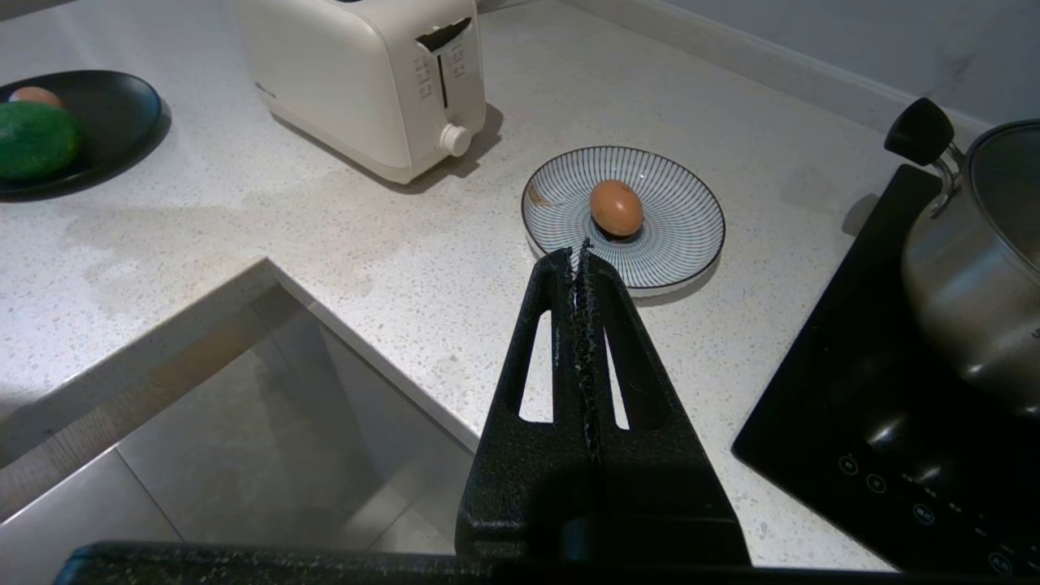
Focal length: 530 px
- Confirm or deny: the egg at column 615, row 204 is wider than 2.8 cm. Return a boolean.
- true
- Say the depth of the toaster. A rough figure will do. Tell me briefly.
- From the lens, the toaster is about 41 cm away.
